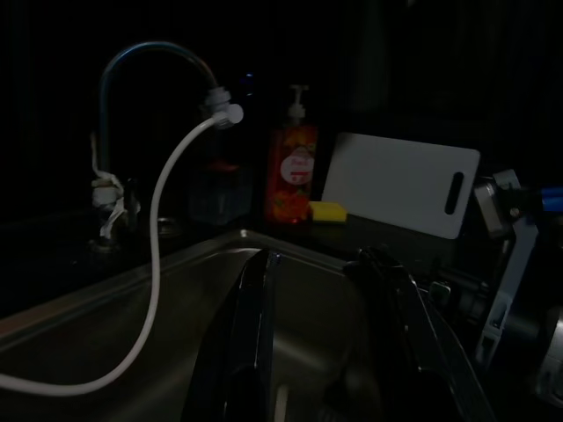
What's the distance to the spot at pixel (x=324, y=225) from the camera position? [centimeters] It's 73.2 cm away.
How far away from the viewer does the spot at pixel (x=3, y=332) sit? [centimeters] 35.6 cm from the camera.
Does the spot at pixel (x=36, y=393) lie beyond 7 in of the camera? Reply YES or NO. YES
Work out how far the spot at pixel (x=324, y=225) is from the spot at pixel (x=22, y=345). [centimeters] Straight line: 52.1 cm.
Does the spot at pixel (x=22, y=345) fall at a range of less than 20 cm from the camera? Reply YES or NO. NO
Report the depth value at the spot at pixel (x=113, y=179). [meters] That's 0.465 m.
